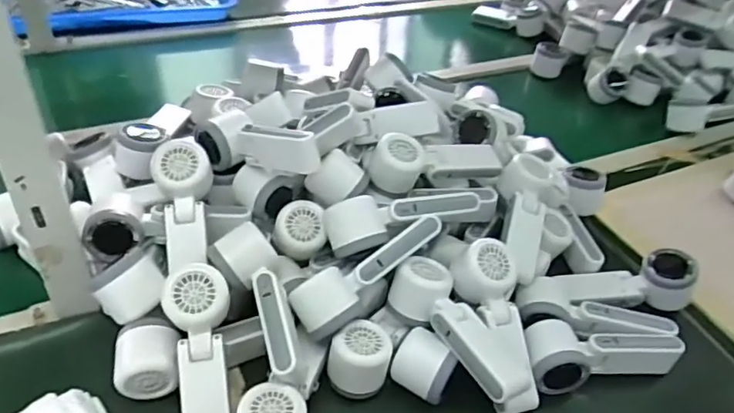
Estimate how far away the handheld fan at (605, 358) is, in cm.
59.1
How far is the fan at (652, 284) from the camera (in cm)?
65.8
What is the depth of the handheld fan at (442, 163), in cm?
67.8
